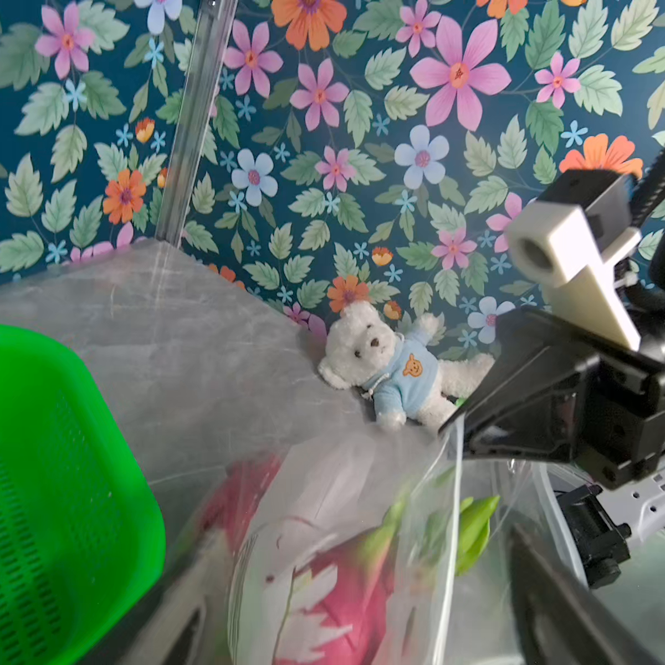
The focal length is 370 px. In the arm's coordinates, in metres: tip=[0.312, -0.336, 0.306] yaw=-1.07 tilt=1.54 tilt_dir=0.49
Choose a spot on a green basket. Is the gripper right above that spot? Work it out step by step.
Green basket: pixel (13, 543)
Where the gripper would land: below the picture
Gap right in the picture: about -0.174 m
Gap up in the picture: about 0.119 m
Picture right, in the arm's axes = (cos(yaw), sin(yaw)) = (cos(-1.07), sin(-1.07)) = (0.480, -0.877)
Picture up, in the arm's axes = (-sin(yaw), cos(yaw)) = (0.877, 0.480)
Move = gap right * picture right + gap up * picture up = -0.174 * (0.480, -0.877) + 0.119 * (0.877, 0.480) = (0.021, 0.210) m
New position = tip + move = (0.312, -0.336) + (0.021, 0.210) = (0.333, -0.126) m
Distance to move = sqrt(0.021^2 + 0.210^2) = 0.211 m
Lined up (within 0.02 m)? 0.211 >= 0.02, so no
